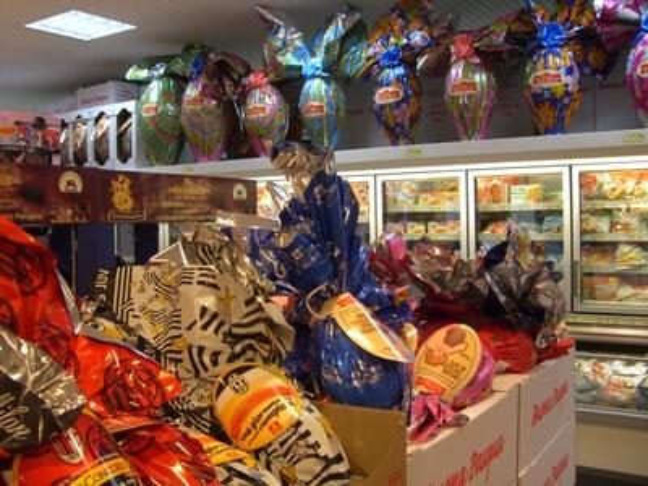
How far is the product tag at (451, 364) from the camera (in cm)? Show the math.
Opposite edges: (468, 325), (439, 397)
True span ≈ 15.9 cm
Span in pixels = sqrt((468 - 439)^2 + (397 - 325)^2) = 78 px
Focal length ≈ 710 px
Distance from the camera = focal length * true span / span in pixels = 710 * 15.9 / 78 = 144.7 cm
